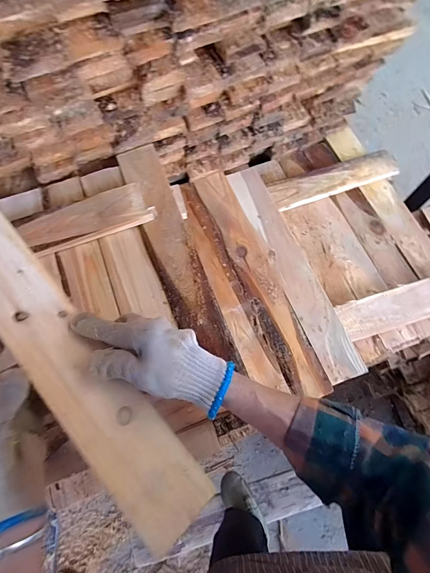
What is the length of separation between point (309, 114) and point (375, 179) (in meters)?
0.22

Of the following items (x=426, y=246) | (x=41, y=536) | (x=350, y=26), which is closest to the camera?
(x=41, y=536)

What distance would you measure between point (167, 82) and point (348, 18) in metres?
0.36

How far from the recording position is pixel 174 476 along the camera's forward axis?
0.30m

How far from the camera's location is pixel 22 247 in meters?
0.37

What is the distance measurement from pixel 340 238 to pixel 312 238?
6.2 cm

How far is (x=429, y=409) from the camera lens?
3.332 feet

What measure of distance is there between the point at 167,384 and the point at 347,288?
0.49m

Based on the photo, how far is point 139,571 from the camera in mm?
1328

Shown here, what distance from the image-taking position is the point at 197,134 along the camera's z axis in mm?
630

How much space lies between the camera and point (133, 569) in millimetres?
1323

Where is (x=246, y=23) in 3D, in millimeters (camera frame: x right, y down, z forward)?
(48, -399, 470)

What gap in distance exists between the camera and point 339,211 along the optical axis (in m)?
0.71

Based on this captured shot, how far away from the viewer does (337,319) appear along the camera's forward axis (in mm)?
586

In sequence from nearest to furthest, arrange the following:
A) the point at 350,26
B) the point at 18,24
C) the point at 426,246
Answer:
the point at 18,24, the point at 350,26, the point at 426,246

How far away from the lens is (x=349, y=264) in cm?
66.3

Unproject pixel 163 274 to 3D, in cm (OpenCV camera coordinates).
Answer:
(-8.2, -1.9, 49.5)

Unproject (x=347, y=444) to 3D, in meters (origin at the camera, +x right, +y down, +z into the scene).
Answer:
(0.122, 0.145, 0.286)

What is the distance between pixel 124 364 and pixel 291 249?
1.448 ft

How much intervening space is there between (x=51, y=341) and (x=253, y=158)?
648 millimetres

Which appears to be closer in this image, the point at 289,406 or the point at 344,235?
the point at 289,406

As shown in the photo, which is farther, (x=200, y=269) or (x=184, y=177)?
(x=184, y=177)

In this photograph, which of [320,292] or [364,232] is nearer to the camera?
[320,292]
